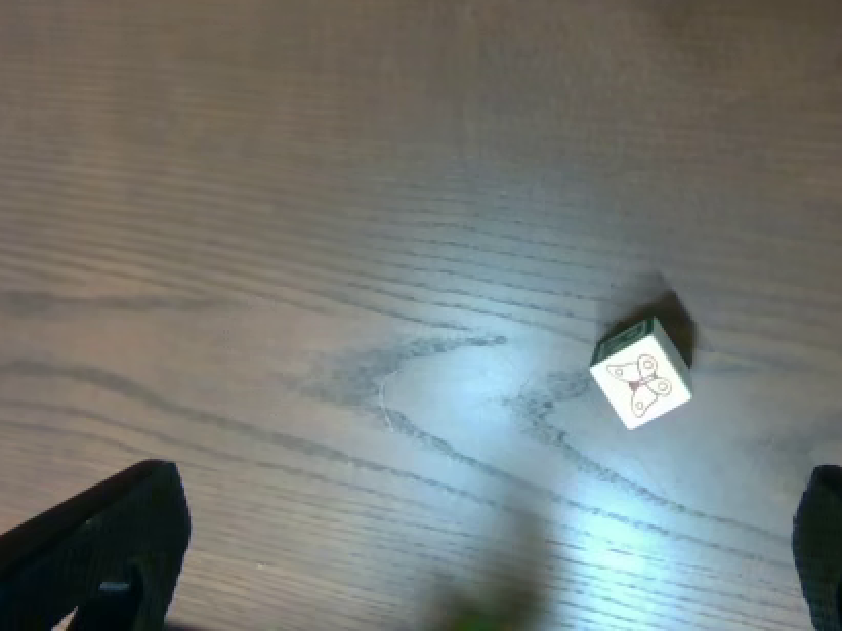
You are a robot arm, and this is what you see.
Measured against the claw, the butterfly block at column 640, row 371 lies right.
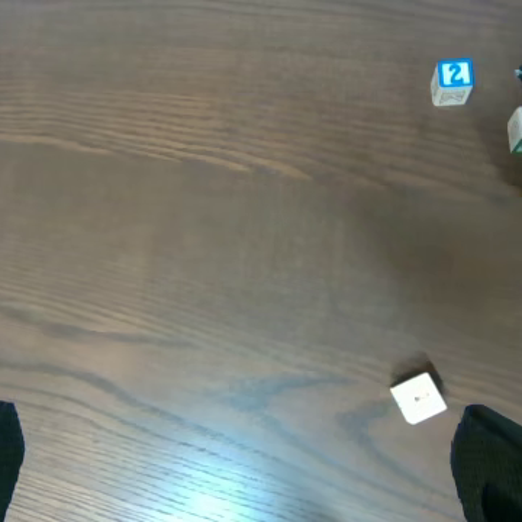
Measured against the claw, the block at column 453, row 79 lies right.
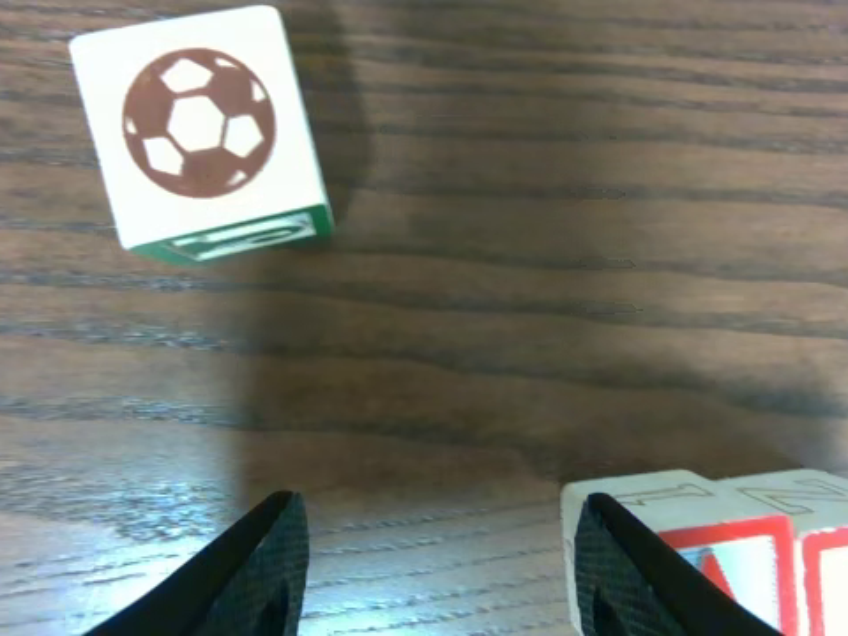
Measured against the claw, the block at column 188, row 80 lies left.
